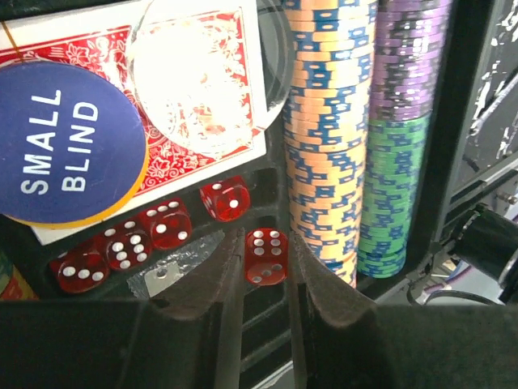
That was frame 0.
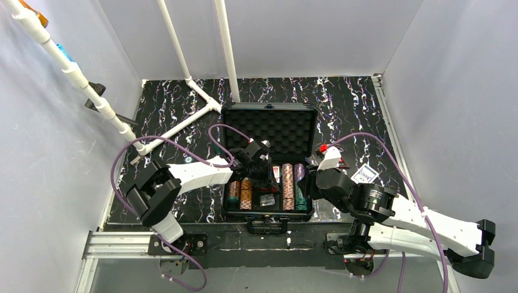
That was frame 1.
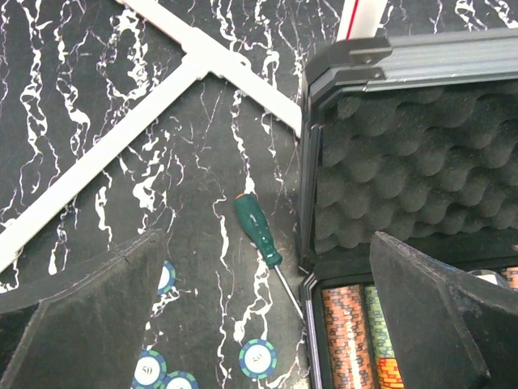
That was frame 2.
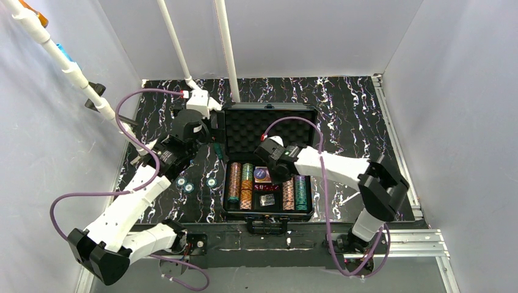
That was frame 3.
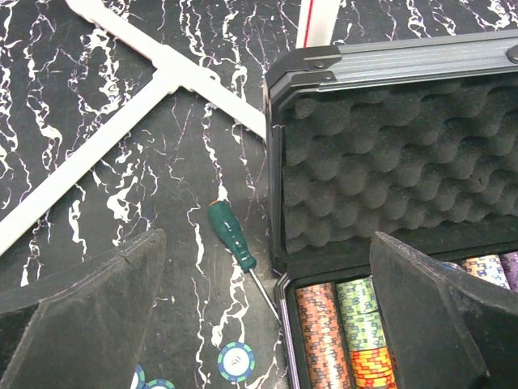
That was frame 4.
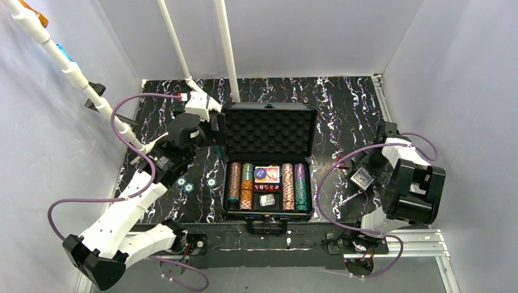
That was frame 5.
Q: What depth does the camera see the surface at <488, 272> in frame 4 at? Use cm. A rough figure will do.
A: 36cm, roughly.
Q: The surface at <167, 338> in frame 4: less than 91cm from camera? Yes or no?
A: yes
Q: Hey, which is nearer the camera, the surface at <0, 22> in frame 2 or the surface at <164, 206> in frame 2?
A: The surface at <164, 206> in frame 2, by the look of it.
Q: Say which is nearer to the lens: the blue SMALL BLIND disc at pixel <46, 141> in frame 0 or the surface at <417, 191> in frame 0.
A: The blue SMALL BLIND disc at pixel <46, 141> in frame 0 is nearer.
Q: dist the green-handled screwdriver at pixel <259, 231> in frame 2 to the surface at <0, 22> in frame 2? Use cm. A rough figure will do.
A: 47cm
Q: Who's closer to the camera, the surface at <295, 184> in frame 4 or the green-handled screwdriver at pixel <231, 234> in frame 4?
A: The surface at <295, 184> in frame 4, I think.
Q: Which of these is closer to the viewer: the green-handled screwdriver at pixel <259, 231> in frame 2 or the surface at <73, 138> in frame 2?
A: Closer: the green-handled screwdriver at pixel <259, 231> in frame 2
